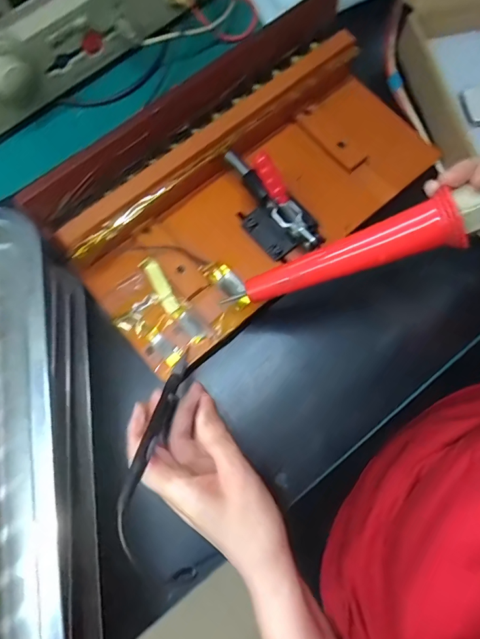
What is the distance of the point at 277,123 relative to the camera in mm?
371

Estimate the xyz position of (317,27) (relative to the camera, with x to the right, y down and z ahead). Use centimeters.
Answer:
(7.0, -26.4, 35.2)

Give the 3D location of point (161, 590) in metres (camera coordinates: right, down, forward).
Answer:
(-0.063, 0.220, 0.316)

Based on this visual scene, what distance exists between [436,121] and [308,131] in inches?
4.95

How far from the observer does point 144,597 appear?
0.313 metres

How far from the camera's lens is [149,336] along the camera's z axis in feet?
1.107

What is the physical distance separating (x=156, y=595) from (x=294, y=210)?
0.338 meters

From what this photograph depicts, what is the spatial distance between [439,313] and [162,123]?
311mm

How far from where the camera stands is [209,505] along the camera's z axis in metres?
0.257

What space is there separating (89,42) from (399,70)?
0.325 metres

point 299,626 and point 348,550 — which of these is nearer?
point 299,626

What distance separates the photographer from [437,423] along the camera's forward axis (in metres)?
0.411

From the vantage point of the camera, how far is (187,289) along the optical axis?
34.5cm

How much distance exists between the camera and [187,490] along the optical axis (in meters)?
0.259

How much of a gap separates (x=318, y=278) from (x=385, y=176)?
175 mm

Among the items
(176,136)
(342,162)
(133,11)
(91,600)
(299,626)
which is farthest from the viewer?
(133,11)

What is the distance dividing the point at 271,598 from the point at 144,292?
0.248 m

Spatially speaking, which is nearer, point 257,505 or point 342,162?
point 257,505

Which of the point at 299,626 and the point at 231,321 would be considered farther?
the point at 231,321

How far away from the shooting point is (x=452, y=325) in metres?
0.386

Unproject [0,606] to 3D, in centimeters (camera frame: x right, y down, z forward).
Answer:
(-14.6, 17.5, 23.8)

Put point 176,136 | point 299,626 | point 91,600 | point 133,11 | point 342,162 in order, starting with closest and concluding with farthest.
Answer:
point 299,626 → point 91,600 → point 176,136 → point 342,162 → point 133,11

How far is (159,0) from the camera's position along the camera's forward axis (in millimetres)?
411
